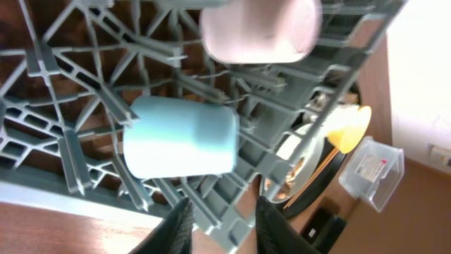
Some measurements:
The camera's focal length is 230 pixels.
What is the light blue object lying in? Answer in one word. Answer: Rack
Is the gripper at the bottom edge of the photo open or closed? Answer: Open
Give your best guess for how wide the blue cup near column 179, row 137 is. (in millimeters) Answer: ~89 mm
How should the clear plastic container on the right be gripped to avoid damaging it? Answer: Gently, without squeezing hard
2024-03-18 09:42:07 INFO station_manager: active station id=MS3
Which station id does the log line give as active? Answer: The active station id is MS3.
